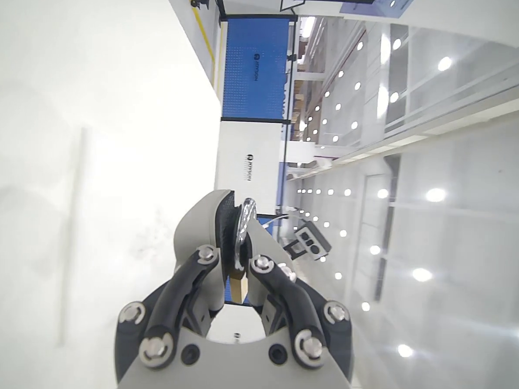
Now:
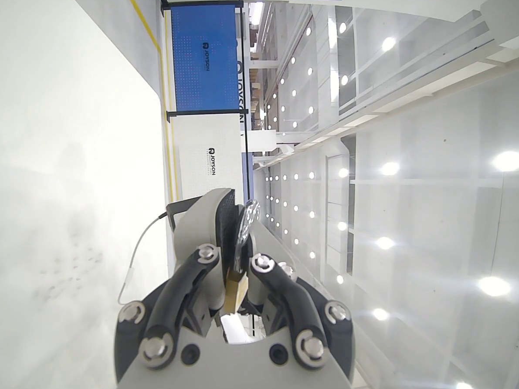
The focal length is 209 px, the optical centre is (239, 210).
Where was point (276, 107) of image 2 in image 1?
[317, 119]
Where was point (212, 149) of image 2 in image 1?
[250, 156]
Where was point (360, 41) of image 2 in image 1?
[414, 59]
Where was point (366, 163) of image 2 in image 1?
[409, 186]
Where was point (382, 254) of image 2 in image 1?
[417, 286]
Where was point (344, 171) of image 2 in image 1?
[384, 192]
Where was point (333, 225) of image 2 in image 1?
[365, 248]
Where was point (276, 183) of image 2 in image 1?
[309, 196]
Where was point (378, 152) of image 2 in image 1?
[424, 175]
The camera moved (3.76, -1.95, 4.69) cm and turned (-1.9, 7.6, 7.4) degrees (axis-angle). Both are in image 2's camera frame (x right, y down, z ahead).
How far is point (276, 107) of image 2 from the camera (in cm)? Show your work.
In image 1: (317, 119)
Lens distortion: small
With the camera's turn undone = (317, 119) rotated by (1.9, -7.6, -7.4) degrees = (275, 107)
Shift in x = 275 - 276 = -1 px, too small to triangulate
Estimated depth ≈ 996.0 cm
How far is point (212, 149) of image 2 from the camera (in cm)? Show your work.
In image 1: (250, 156)
Lens distortion: small
With the camera's turn undone = (250, 156) rotated by (1.9, -7.6, -7.4) degrees = (215, 149)
Shift in x = 215 - 212 = 3 px, too small to triangulate
Estimated depth ≈ 302.1 cm
